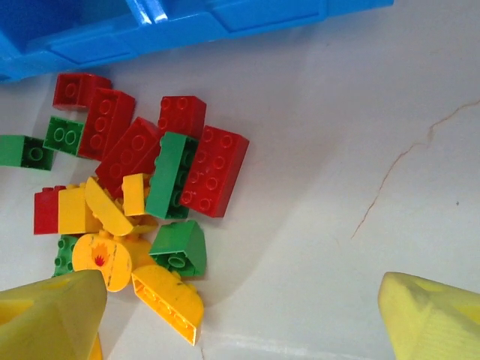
Input: Would the yellow-orange curved lego located at (175,300) be too far for the gripper if its fingertips can move just 30 centimeters? (Y/N)
Output: N
Input: So in this shot, is the yellow-orange curved lego located at (175,300) right or left of the hollow green brick located at (64,133)?
Output: right
Input: Direction in the image for moving the yellow-orange curved lego located at (175,300) to the hollow green brick located at (64,133)? Answer up or down.
Output: up
